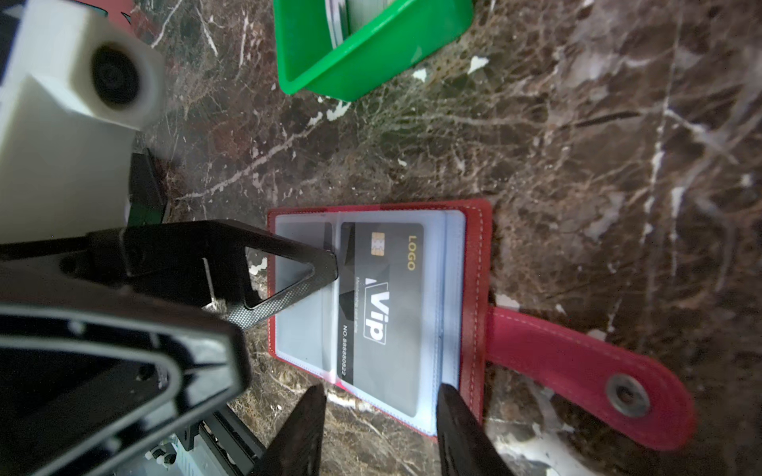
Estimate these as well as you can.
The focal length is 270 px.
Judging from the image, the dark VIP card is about 85 mm long.
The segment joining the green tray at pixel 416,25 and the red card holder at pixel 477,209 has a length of 73 mm.
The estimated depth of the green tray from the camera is 106 mm.
